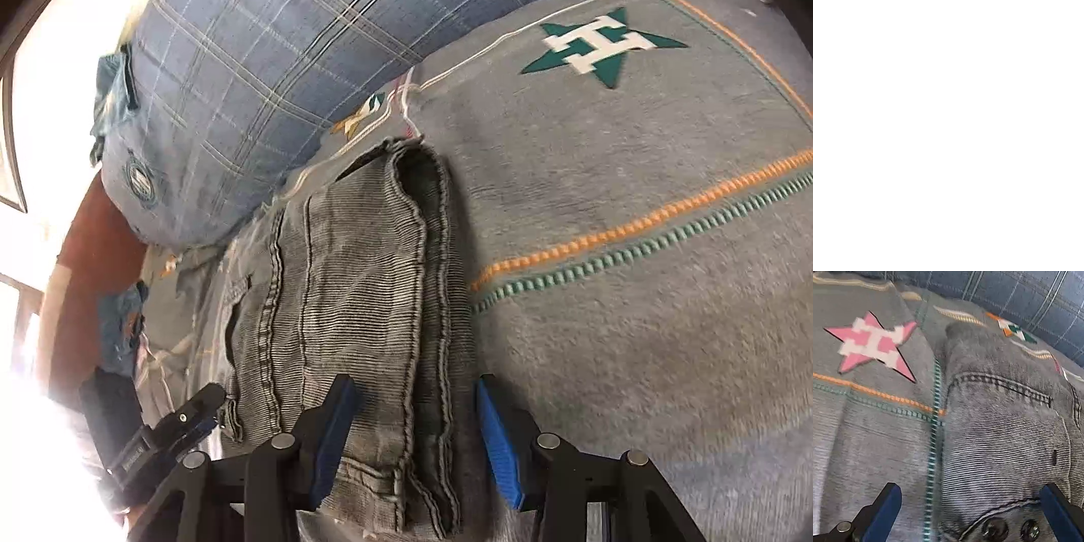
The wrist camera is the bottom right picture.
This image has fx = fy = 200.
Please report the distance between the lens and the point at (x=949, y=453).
approximately 12.2 centimeters
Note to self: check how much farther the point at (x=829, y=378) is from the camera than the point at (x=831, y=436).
approximately 2.1 centimeters
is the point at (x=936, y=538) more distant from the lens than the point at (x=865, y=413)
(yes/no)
no
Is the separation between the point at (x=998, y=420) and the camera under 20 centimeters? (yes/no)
yes
